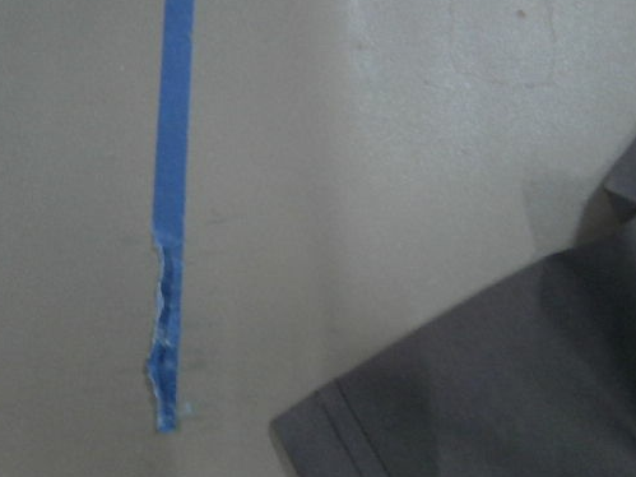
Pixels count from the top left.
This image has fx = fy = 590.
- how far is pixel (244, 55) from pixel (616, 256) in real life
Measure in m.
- 0.139 m
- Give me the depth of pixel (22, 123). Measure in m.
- 0.193 m
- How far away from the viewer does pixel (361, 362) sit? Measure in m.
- 0.184 m
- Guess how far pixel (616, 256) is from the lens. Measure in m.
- 0.187 m
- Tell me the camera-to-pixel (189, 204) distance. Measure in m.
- 0.191 m
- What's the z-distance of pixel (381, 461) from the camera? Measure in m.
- 0.178 m
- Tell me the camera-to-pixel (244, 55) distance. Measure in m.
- 0.203 m
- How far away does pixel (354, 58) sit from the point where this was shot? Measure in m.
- 0.205 m
